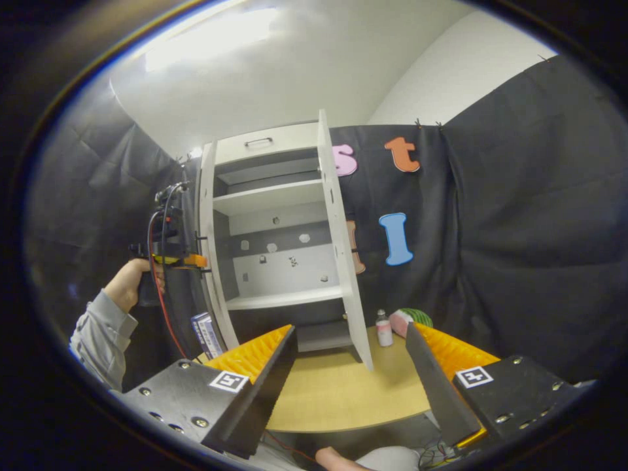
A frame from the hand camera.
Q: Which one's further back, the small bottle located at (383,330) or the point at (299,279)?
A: point at (299,279)
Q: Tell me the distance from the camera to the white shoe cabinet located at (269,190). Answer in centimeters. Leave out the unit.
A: 78.7
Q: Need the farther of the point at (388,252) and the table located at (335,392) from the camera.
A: point at (388,252)
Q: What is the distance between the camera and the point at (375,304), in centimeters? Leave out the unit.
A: 107.6
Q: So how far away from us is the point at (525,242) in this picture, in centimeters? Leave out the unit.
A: 57.2
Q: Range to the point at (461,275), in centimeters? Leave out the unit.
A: 101.7
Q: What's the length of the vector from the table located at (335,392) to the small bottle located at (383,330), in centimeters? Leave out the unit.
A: 40.3
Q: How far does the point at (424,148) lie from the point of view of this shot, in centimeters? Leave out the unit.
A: 109.1
